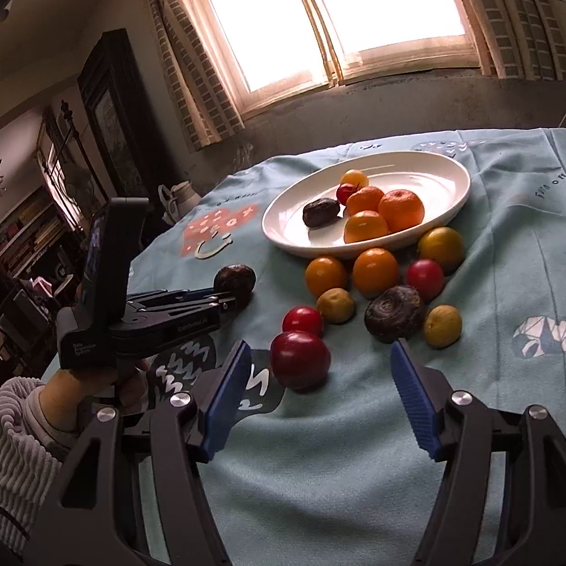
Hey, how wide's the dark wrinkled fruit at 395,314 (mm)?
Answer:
42
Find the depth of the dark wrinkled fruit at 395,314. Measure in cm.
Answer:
17.9
